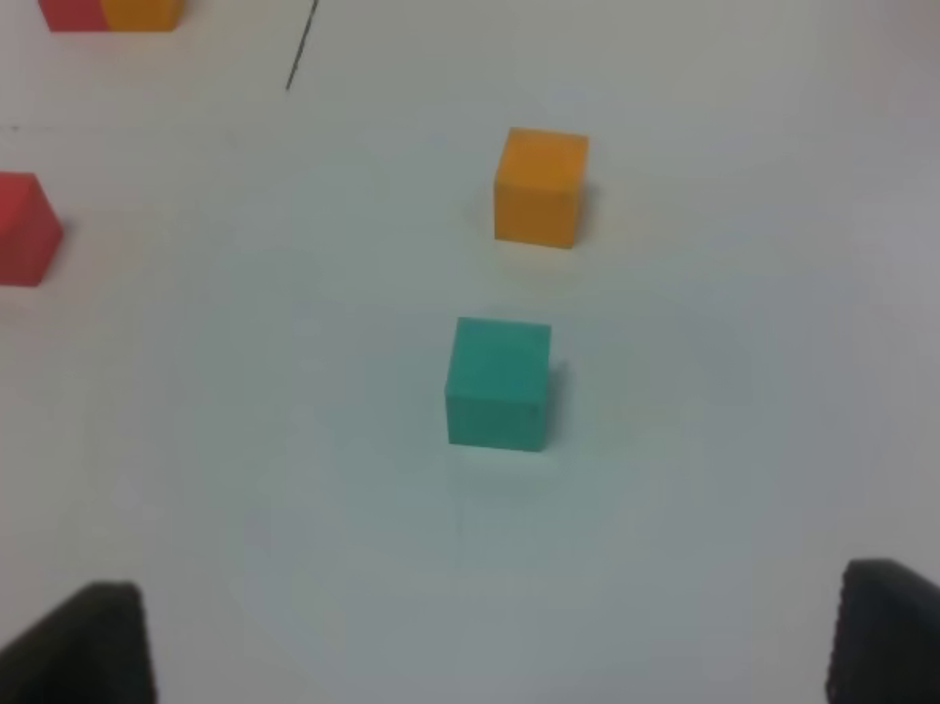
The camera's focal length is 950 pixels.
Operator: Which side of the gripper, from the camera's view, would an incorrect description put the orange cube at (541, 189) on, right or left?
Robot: left
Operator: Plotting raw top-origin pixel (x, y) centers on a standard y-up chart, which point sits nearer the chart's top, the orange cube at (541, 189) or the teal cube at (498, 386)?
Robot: the teal cube
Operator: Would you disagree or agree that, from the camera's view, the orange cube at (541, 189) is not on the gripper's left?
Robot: agree
